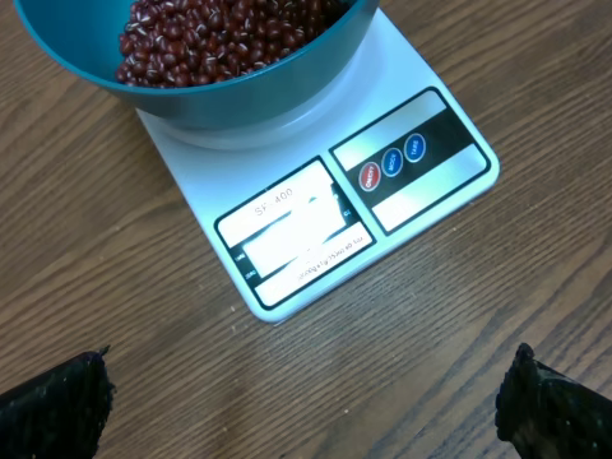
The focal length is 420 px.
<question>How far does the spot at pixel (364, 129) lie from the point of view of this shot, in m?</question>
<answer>0.222 m.</answer>
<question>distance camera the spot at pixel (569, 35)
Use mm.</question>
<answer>243 mm.</answer>
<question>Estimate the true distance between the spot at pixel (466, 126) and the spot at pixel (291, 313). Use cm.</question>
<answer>13.4 cm.</answer>
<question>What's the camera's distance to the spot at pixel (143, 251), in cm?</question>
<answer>24.3 cm.</answer>
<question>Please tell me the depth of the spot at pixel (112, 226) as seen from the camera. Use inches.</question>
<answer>9.8 in.</answer>
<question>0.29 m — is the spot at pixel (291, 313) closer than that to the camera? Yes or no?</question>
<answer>Yes.</answer>
